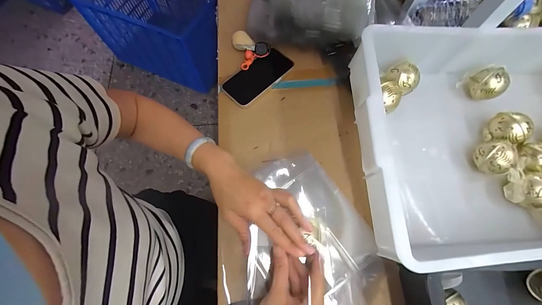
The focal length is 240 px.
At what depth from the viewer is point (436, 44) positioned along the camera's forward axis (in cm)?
38.4

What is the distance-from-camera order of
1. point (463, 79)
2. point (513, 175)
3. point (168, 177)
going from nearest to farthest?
1. point (513, 175)
2. point (463, 79)
3. point (168, 177)

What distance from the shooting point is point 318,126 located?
17.63 inches

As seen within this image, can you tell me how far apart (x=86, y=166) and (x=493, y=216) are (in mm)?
565

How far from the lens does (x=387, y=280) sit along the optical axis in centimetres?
35.0

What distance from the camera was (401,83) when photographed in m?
0.398

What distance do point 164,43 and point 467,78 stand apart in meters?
1.106

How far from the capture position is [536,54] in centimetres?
42.0

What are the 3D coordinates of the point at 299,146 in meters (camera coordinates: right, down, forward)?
(0.054, -0.012, 0.436)

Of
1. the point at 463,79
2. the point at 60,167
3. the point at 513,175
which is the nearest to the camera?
the point at 60,167

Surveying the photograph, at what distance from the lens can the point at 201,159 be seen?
0.356 m

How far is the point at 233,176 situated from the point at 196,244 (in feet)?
1.179

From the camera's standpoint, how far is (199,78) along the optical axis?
3.879 feet

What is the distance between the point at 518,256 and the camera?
268 mm

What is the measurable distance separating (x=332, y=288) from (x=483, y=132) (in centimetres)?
37.7

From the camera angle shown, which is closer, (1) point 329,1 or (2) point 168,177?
(1) point 329,1

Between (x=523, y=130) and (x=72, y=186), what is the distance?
2.033ft

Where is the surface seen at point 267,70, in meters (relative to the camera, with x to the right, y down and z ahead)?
(-0.007, -0.165, 0.476)

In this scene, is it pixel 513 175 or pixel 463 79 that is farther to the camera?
pixel 463 79

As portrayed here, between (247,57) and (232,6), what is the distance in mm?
207

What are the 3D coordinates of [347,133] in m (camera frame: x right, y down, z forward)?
(0.145, -0.037, 0.445)

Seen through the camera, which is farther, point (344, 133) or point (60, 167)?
point (344, 133)

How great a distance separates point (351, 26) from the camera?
39.2 centimetres
